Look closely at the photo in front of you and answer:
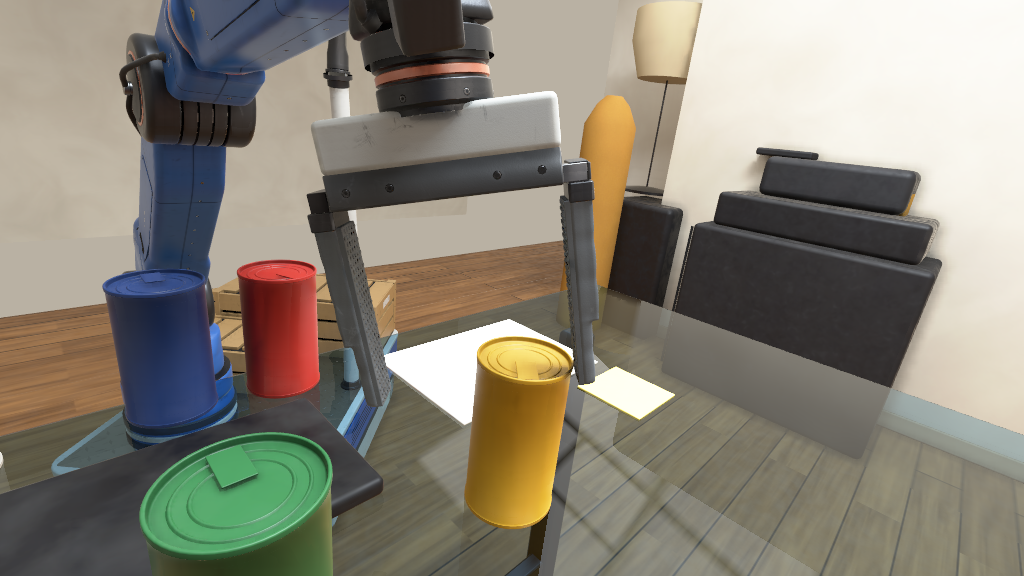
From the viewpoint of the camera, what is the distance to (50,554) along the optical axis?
26.3 cm

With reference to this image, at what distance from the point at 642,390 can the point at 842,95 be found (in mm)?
1981

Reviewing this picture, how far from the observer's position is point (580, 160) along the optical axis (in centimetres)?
26.0

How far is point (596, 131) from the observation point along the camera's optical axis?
7.480 ft

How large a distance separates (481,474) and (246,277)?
0.884ft

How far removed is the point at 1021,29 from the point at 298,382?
7.656ft

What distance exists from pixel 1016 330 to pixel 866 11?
1.27 metres

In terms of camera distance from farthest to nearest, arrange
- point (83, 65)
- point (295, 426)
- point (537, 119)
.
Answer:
point (83, 65), point (295, 426), point (537, 119)

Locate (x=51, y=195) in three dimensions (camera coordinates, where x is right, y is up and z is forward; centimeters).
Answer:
(-300.6, 60.4, 305.4)

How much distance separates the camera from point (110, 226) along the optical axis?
130.37 inches

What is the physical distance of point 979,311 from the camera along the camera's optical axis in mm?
1688

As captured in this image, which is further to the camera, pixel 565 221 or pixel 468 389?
pixel 468 389

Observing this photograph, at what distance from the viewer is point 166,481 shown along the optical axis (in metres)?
0.19

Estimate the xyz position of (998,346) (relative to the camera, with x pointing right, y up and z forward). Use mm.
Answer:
(1735, -209, 1668)

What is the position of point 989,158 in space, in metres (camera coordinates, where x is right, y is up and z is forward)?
(1.644, 0.446, 1.611)

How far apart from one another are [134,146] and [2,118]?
62.6 centimetres

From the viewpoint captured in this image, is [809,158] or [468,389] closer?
[468,389]

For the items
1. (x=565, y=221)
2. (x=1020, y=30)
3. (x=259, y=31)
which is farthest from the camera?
(x=1020, y=30)

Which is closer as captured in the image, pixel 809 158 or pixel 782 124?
pixel 809 158

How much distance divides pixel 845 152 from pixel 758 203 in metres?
0.43

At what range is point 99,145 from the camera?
314.6 centimetres

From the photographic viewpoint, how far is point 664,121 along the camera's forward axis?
3.02 meters

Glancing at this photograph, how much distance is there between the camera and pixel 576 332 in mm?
292
